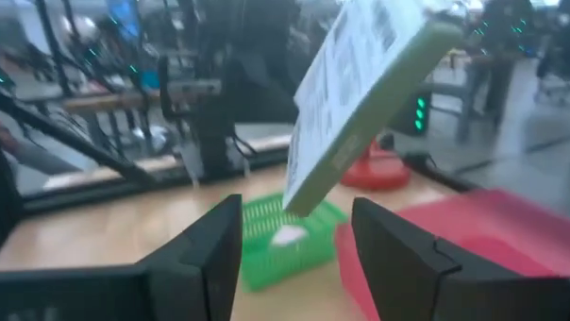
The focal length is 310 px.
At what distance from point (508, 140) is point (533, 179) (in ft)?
3.324

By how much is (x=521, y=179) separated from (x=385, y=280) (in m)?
3.058

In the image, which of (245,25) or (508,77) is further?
(508,77)

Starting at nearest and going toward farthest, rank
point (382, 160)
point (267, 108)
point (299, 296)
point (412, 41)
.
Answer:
point (412, 41)
point (267, 108)
point (299, 296)
point (382, 160)

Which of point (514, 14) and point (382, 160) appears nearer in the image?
point (382, 160)

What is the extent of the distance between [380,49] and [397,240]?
0.229 feet

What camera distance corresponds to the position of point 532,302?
0.141ft

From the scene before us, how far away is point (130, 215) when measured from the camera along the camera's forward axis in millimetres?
515

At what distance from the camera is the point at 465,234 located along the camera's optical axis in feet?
1.372

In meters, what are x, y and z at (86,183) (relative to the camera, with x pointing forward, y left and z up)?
(0.593, 0.392, -0.046)

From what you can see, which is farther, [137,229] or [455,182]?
[455,182]

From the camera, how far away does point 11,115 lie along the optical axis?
459mm

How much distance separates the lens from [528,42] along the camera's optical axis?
3.491 m

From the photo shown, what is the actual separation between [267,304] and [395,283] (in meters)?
0.289

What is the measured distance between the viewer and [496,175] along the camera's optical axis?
257.0cm

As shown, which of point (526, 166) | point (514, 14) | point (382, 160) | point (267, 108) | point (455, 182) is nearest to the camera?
point (267, 108)

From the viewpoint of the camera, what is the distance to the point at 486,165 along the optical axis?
9.050 feet

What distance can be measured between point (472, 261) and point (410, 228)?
0.017m

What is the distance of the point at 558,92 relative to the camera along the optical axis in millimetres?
3782

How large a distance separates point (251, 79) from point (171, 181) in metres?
0.423

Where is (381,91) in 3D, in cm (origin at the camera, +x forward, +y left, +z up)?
(10.9, -3.4, 2.5)

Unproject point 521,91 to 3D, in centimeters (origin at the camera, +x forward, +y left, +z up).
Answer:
(381.5, -294.6, 86.5)

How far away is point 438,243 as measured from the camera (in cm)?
7.2
